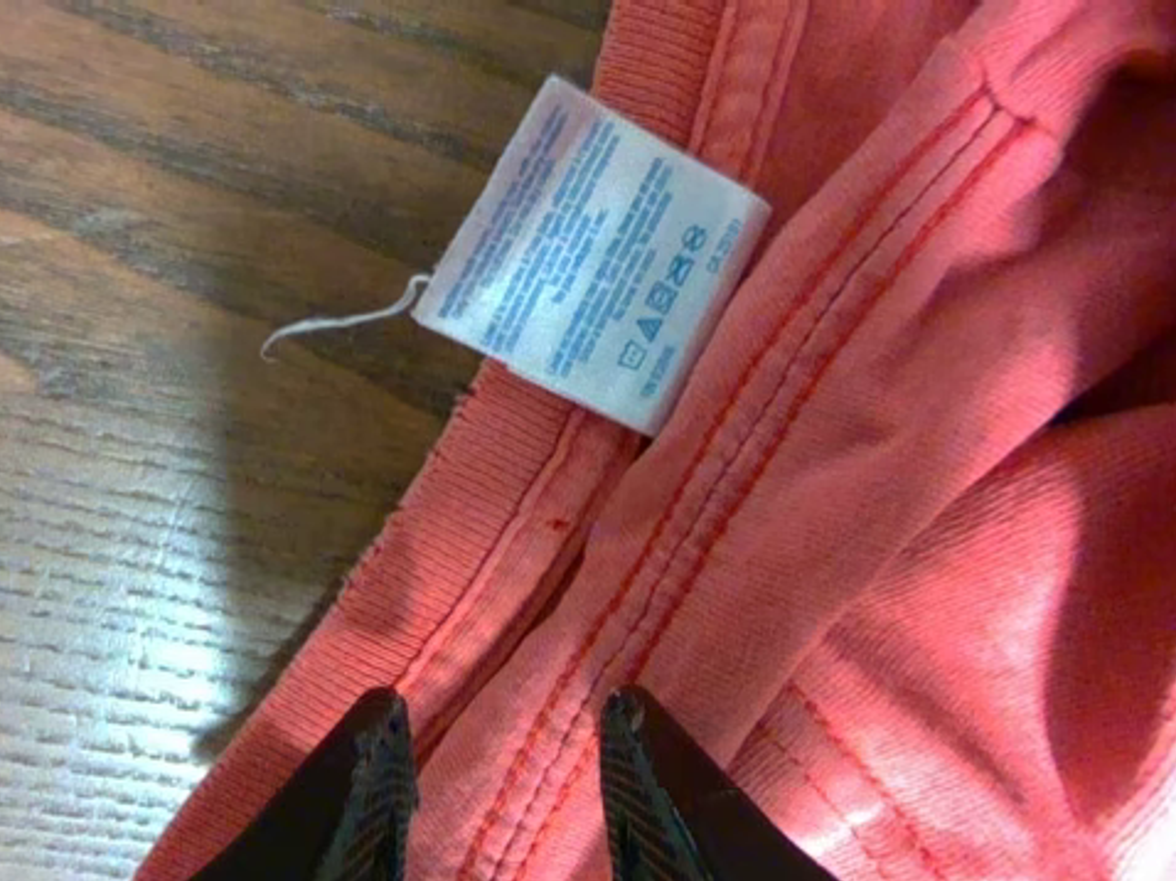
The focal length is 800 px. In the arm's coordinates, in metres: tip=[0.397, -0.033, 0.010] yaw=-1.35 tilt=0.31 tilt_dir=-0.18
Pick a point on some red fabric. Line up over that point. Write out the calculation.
Red fabric: at (945, 490)
Where the gripper would land: (491, 686)
Error right in the image: about 0.053 m
Error up in the image: about 0.028 m
Image right, in the arm's axes = (cos(yaw), sin(yaw)) = (cos(-1.35), sin(-1.35)) = (0.219, -0.976)
Image up, in the arm's axes = (-sin(yaw), cos(yaw)) = (0.976, 0.219)
Move = error right * image right + error up * image up = 0.053 * (0.219, -0.976) + 0.028 * (0.976, 0.219) = (0.039, -0.046) m
New position = tip + move = (0.397, -0.033) + (0.039, -0.046) = (0.436, -0.079) m
Distance to move = sqrt(0.039^2 + (-0.046)^2) = 0.060 m
Lined up before the move (within 0.02 m)? 0.060 >= 0.02, so no
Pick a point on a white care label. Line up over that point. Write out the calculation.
White care label: at (589, 247)
Where the gripper would land: (491, 686)
Error right in the image: about 0.013 m
Error up in the image: about 0.058 m
Image right, in the arm's axes = (cos(yaw), sin(yaw)) = (cos(-1.35), sin(-1.35)) = (0.219, -0.976)
Image up, in the arm's axes = (-sin(yaw), cos(yaw)) = (0.976, 0.219)
Move = error right * image right + error up * image up = 0.013 * (0.219, -0.976) + 0.058 * (0.976, 0.219) = (0.059, 0.000) m
New position = tip + move = (0.397, -0.033) + (0.059, 0.000) = (0.456, -0.033) m
Distance to move = sqrt(0.059^2 + 0.000^2) = 0.059 m
Lined up before the move (within 0.02 m)? 0.059 >= 0.02, so no
